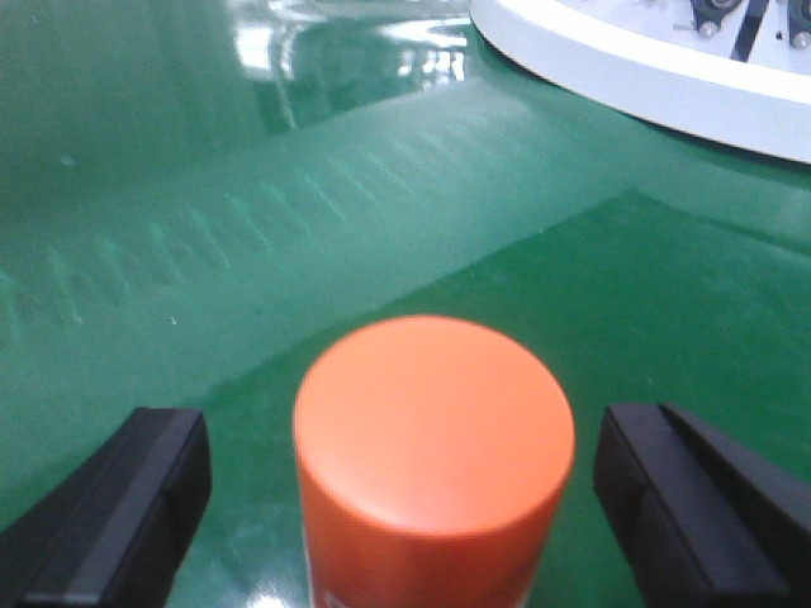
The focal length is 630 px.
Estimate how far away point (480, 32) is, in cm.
52.4
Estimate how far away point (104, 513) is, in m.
0.081
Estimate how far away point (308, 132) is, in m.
0.358
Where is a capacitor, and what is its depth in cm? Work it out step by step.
Location: (434, 437)
Edges: (297, 461), (573, 461)
Apparent size = 573 - 297 = 276 px
Real size ≈ 4.1 cm
Distance from the camera = focal length * real size / apparent size = 630 * 4.1 / 276 = 9.4 cm
